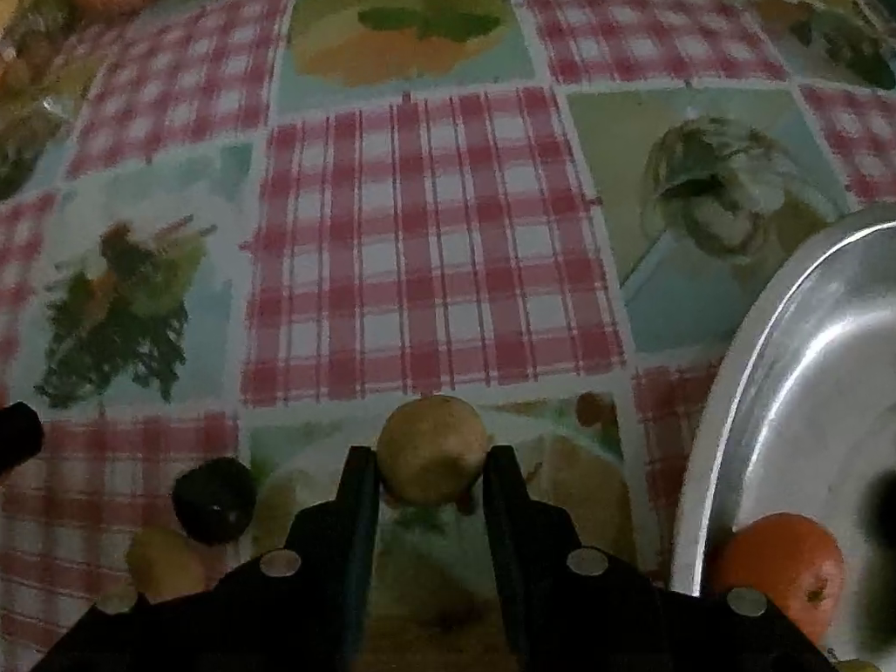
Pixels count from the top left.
- If the dark blackish fruit at (216, 495) were spun around to face directly toward the small round tan-brown fruit at (434, 444), which side of the picture would it be facing, left or right?
- Right
- Which side of the small round tan-brown fruit at (434, 444) would I tap, left or right as seen in the image, to move it farther from the dark blackish fruit at (216, 495)?
- Left
- If the left and right halves of the photo were swapped, would the part of the wide shallow silver metal plate at (797, 373) end up in the left half?
- Yes
- Would the wide shallow silver metal plate at (797, 373) mostly fit inside a crop of the image's left half?
- No
